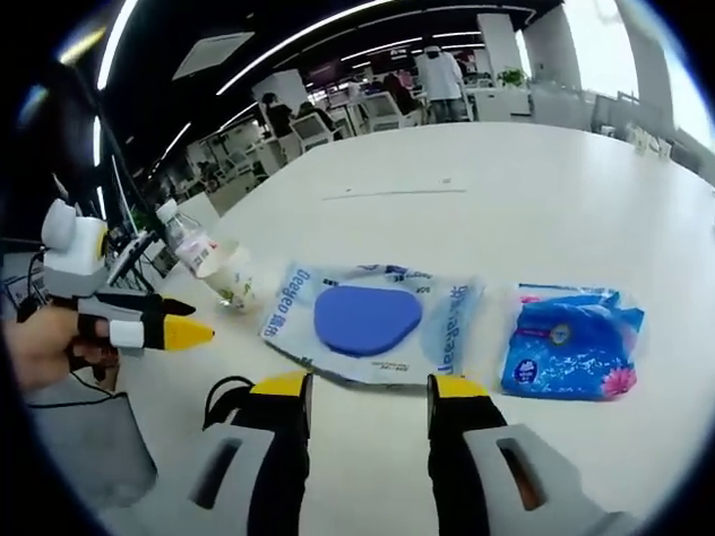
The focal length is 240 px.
estimated 3D distance, the point at (x=449, y=335) to the point at (x=298, y=128) (m): 3.039
camera-to-point at (x=449, y=335) distance (m): 0.167
viewer distance to the point at (x=405, y=202) (m): 0.368
the point at (x=203, y=206) range from camera (m): 1.727
the point at (x=311, y=146) depth value (m): 2.655
depth to the point at (x=533, y=193) (m): 0.284
estimated 3D distance, the point at (x=405, y=202) to the point at (x=311, y=146) (m): 2.762
the point at (x=326, y=270) depth from viewpoint (m): 0.280
